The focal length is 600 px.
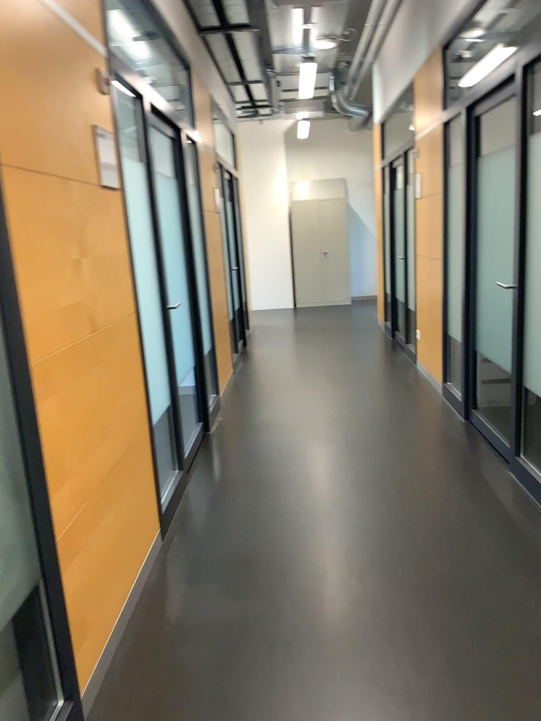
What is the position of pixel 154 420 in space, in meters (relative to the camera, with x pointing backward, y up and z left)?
(-2.80, -0.28, 0.54)

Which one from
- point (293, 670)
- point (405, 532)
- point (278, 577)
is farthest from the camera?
point (405, 532)

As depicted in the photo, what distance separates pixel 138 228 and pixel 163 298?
67cm

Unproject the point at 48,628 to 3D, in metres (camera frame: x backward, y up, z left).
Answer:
(-1.66, -0.75, 0.62)

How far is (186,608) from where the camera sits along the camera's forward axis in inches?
89.9

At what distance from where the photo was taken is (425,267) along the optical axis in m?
4.93

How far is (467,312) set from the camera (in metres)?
4.48

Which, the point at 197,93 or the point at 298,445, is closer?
the point at 298,445

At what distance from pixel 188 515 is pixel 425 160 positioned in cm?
336

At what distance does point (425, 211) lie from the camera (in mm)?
4820

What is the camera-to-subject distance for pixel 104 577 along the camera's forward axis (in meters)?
2.04

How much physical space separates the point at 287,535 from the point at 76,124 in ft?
6.29

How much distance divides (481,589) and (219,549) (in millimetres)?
1111

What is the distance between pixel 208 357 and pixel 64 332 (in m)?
2.65

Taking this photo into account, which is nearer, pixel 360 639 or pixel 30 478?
pixel 30 478

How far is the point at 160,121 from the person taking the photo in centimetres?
342

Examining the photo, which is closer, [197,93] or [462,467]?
[462,467]

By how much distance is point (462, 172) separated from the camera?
4.23 metres

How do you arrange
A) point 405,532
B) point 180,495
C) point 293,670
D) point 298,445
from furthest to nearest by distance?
point 298,445, point 180,495, point 405,532, point 293,670

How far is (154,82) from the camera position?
3408 mm

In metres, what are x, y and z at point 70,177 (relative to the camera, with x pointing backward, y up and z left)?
(-1.92, 0.58, 0.64)

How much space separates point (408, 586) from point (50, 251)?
1.76 meters

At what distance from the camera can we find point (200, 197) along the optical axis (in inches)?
177
